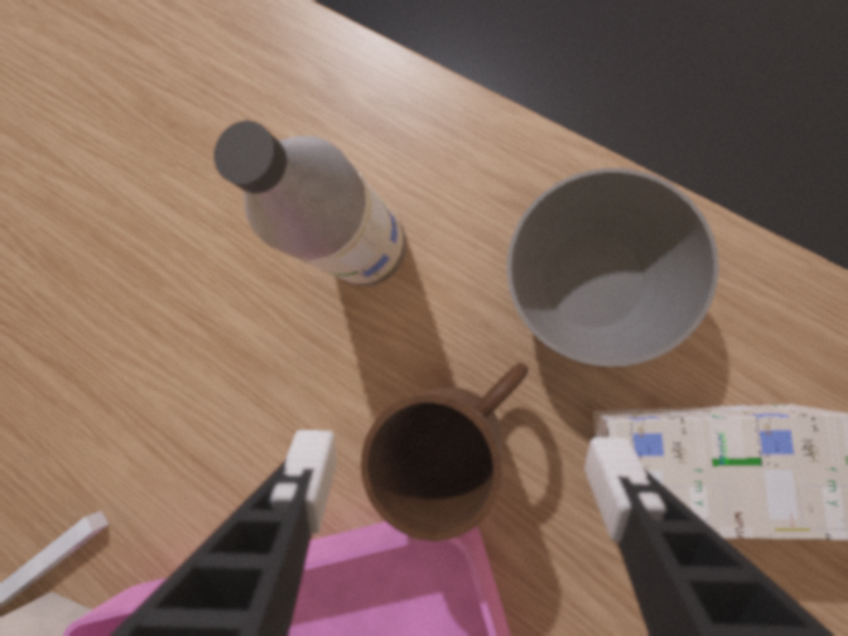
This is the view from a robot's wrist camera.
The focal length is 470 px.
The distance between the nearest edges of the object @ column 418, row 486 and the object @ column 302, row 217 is 9.6 cm.
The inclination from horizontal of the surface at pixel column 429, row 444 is 0 deg.
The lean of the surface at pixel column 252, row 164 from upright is 90 deg.
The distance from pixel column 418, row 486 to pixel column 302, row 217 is 20.2 cm.
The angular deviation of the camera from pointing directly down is 12 deg.
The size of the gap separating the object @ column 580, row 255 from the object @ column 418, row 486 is 1.8 cm.
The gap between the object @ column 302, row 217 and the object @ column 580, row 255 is 8.5 cm.
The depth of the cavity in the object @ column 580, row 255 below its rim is 5.9 cm.
